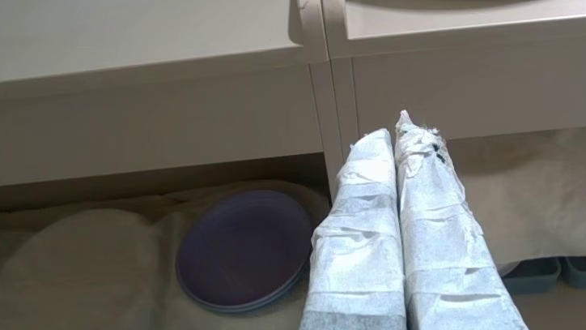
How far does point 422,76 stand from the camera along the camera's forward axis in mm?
367

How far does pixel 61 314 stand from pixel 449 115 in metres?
0.621

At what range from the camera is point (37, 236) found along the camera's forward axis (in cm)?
85.9

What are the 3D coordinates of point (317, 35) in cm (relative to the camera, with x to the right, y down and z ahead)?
(1.7, -8.6, 34.8)

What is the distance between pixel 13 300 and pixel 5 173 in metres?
0.411

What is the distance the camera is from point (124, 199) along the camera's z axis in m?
0.903

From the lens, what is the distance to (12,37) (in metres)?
0.428

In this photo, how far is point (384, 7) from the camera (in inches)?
14.57

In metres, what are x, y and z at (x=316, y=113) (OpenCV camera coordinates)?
(0.019, -0.039, 0.398)

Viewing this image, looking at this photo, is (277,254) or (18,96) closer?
(18,96)

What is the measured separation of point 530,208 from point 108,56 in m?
0.479

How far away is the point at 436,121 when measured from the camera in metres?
0.398

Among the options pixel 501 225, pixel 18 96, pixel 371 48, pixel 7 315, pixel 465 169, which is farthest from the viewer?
pixel 7 315

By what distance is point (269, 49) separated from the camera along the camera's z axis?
356 mm

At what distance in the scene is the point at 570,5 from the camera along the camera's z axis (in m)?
0.339

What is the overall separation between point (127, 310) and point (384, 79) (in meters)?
0.541

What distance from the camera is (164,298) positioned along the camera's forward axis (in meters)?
0.743

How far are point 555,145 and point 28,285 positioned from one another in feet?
2.454

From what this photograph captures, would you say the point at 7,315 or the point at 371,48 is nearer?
the point at 371,48

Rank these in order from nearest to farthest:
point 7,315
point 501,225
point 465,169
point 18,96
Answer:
point 18,96 < point 465,169 < point 501,225 < point 7,315

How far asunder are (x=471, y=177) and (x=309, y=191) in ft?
0.972

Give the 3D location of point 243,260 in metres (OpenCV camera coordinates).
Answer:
(-0.067, 0.134, 0.740)

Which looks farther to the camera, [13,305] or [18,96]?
[13,305]
